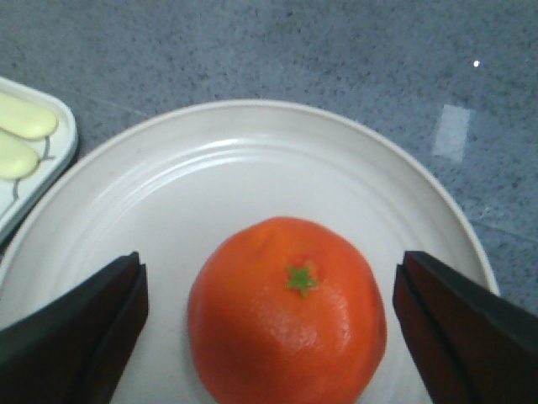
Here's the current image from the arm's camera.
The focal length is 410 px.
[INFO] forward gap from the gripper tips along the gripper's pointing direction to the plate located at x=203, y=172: 96 mm
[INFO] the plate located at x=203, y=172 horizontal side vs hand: Left
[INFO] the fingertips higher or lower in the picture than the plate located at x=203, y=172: Lower
